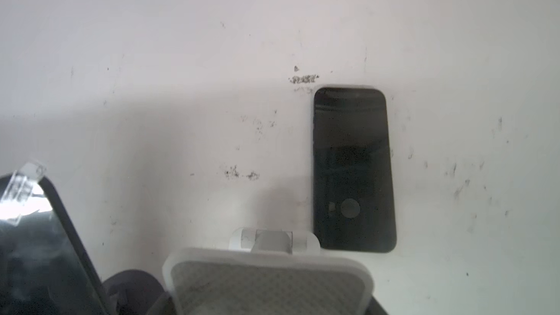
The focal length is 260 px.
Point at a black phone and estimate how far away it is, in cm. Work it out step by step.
Location: (354, 224)
Edge pixels: (354, 87), (354, 250)
Apparent size = 250 - 87 = 163 px
Actual size ≈ 14.6 cm
Distance from the camera = focal length · actual size / apparent size = 260 · 14.6 / 163 = 23.3 cm
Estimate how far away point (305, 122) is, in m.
0.261
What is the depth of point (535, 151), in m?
0.250
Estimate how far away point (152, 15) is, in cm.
30.3
